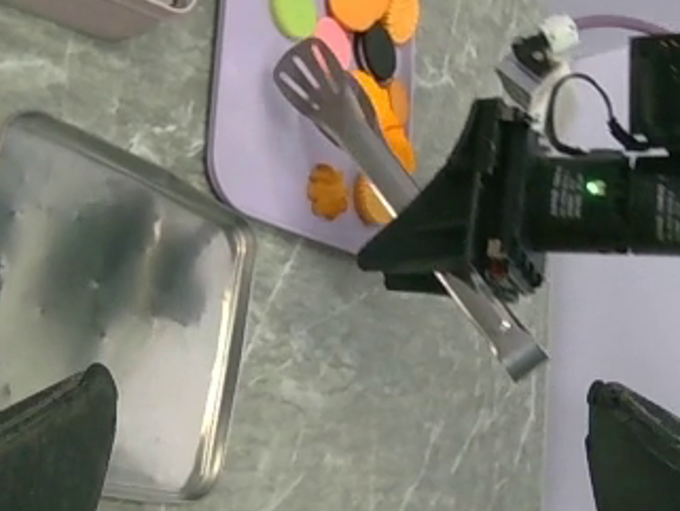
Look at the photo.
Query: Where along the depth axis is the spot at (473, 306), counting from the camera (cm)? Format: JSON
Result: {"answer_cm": 48.2}
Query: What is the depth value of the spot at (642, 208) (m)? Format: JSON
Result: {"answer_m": 0.437}
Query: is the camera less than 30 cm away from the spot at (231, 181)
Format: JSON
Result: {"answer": false}
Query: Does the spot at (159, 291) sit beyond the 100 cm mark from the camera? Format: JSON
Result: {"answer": false}
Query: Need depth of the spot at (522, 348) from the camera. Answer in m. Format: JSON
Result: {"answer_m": 0.462}
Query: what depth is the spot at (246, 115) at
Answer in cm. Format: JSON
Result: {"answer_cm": 57.7}
